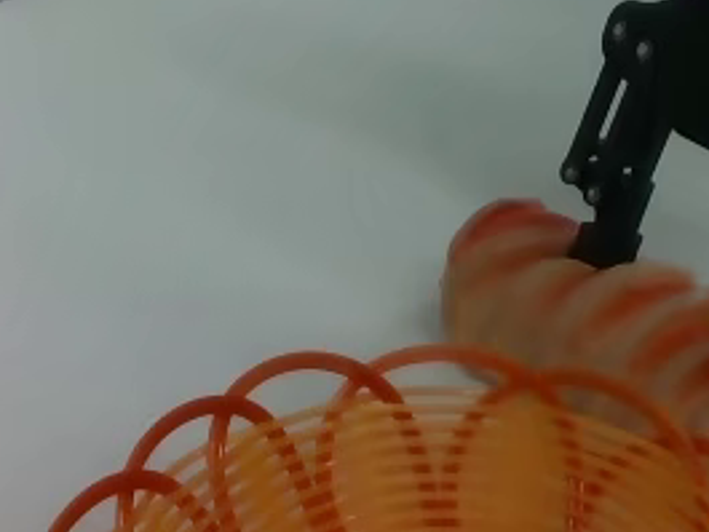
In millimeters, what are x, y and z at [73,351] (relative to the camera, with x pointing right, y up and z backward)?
(-70, -21, -410)

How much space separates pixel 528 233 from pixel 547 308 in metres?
0.026

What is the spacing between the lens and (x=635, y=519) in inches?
13.24

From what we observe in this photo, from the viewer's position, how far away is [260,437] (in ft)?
1.062

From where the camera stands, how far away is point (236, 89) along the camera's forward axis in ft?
1.829

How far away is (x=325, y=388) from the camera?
0.409 m

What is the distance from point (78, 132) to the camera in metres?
0.515

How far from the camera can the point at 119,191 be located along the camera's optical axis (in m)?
0.484

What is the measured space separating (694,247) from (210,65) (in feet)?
0.597

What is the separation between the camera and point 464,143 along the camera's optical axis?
0.541 meters

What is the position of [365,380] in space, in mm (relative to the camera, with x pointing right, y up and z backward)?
(2, -24, -343)

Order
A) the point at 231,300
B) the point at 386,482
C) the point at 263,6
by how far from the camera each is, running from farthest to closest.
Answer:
the point at 263,6
the point at 231,300
the point at 386,482

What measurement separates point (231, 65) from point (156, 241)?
0.129 meters

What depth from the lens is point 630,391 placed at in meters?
0.346

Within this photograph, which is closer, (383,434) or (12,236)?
(383,434)

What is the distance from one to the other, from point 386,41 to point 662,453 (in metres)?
0.299

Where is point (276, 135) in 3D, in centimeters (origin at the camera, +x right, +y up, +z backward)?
(-2.5, 4.3, -53.0)

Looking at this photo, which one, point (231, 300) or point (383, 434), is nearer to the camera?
point (383, 434)

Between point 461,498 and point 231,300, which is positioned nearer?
point 461,498

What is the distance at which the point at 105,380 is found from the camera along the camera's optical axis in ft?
1.317

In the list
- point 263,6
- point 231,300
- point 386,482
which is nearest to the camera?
point 386,482

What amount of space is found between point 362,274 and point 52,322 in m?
0.090
